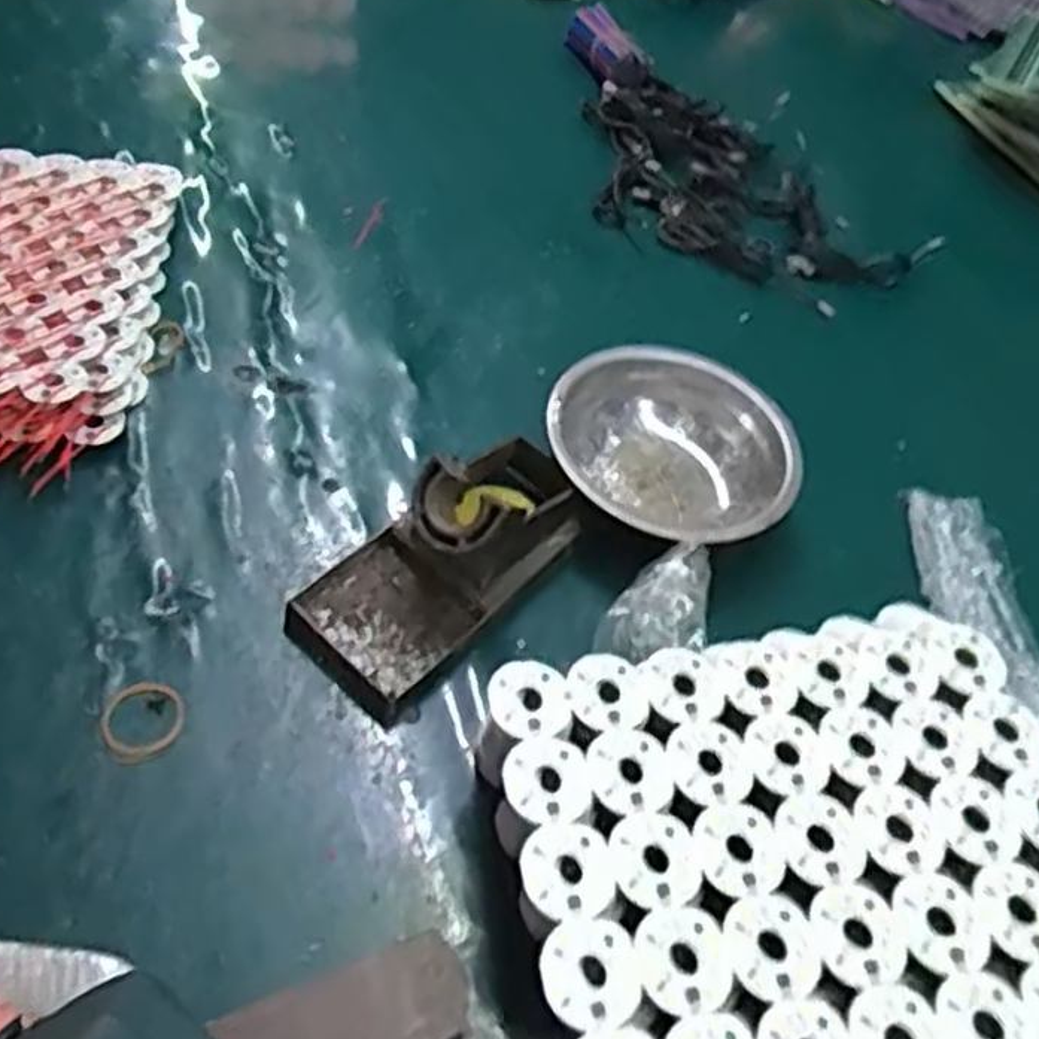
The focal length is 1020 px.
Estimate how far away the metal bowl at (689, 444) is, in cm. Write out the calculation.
Edge pixels: (548, 441), (800, 442)
True span ≈ 13.3 cm
Apparent span = √((800 - 548)² + (442 - 441)²) = 252 px
Depth = focal length × true span / apparent span = 1020 × 13.3 / 252 = 53.8 cm
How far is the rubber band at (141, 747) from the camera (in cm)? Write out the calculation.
Edge pixels: (98, 722), (185, 722)
True span ≈ 3.6 cm
Apparent span = 185 - 98 = 87 px
Depth = focal length × true span / apparent span = 1020 × 3.6 / 87 = 42.2 cm
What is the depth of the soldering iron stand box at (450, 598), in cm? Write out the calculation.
Edge pixels: (329, 674), (548, 455)
True span ≈ 14.4 cm
Apparent span = √((548 - 329)² + (674 - 455)²) = 310 px
Depth = focal length × true span / apparent span = 1020 × 14.4 / 310 = 47.4 cm
